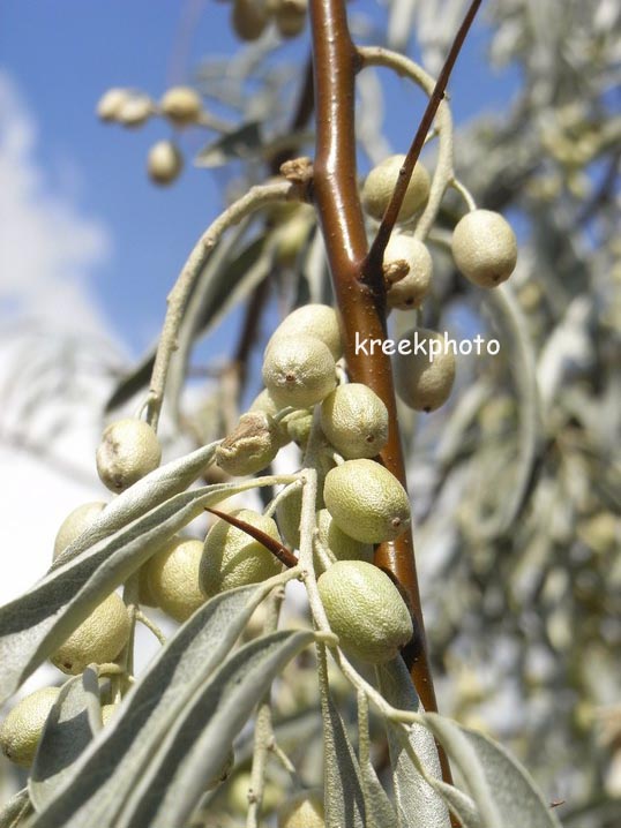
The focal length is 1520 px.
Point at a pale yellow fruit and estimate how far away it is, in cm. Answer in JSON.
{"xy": [365, 610], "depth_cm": 16.9}
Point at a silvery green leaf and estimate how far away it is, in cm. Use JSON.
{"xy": [65, 736], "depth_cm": 16.8}
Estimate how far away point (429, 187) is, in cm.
22.1
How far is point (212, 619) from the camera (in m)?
0.17
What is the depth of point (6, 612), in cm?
16.7
